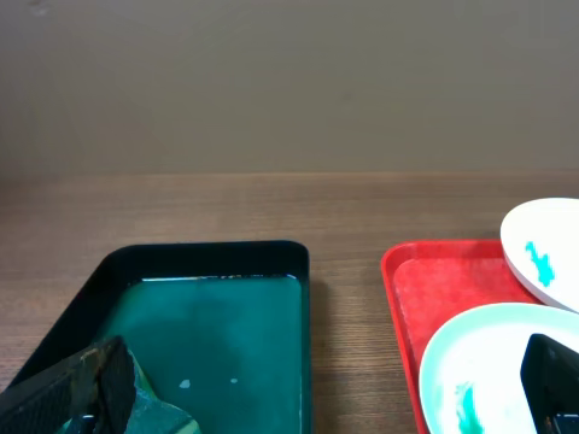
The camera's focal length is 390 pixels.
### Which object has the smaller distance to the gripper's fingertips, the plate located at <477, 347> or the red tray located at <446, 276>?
the plate

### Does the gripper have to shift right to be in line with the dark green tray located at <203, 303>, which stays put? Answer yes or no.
no

